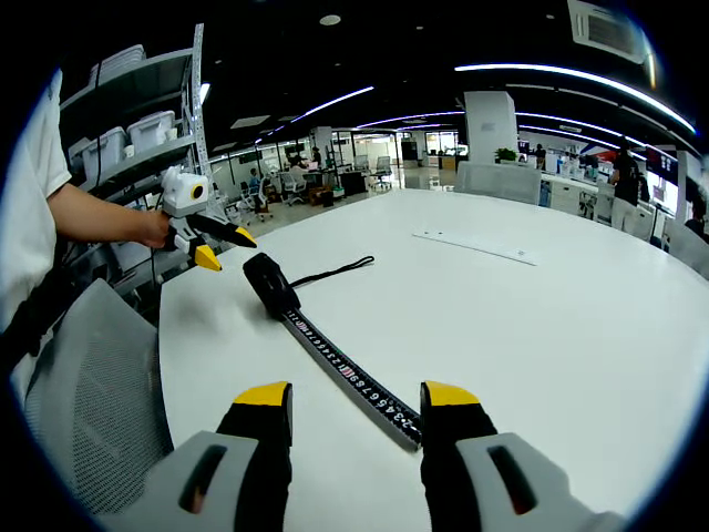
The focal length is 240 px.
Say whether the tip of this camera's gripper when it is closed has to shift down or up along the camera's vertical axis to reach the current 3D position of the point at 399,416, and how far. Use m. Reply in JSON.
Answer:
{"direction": "down", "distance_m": 0.053}

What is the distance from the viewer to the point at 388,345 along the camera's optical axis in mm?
255

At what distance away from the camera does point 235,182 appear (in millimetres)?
5020

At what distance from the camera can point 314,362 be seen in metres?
0.244

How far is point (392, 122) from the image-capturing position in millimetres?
5122

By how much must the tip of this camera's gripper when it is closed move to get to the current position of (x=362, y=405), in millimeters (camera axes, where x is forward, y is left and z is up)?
(65, 0, -57)

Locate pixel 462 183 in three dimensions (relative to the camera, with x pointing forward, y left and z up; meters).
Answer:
(1.016, -0.514, 0.454)

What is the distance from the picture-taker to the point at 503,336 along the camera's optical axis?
232 mm

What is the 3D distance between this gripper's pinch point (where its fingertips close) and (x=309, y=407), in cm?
10.5

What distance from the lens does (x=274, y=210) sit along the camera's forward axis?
4854 mm

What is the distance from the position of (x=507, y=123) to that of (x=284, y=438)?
5.537 metres

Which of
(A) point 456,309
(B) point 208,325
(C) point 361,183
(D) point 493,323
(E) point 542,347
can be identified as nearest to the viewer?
(E) point 542,347

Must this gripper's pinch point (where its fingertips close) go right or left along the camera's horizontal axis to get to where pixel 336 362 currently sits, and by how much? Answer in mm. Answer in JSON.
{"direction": "left", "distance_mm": 27}

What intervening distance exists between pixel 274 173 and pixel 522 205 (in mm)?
5488

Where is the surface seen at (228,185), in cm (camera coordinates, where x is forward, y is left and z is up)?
(496.6, 329.1, 226.5)

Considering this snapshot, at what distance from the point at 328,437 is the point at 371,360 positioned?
0.316 feet

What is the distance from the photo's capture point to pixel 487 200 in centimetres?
84.9

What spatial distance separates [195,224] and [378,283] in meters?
0.339

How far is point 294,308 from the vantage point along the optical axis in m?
0.319

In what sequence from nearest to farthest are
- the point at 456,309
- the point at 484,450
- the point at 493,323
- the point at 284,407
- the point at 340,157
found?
1. the point at 484,450
2. the point at 284,407
3. the point at 493,323
4. the point at 456,309
5. the point at 340,157

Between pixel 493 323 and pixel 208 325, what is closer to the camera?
pixel 493 323

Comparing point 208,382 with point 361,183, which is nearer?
point 208,382

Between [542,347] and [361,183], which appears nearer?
[542,347]

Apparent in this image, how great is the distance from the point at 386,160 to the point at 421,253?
18.216 ft

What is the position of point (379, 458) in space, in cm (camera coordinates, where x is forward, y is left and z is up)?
(14.2, -1.6, -14.4)

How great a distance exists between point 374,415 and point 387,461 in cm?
4.7

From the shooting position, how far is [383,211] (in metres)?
0.796
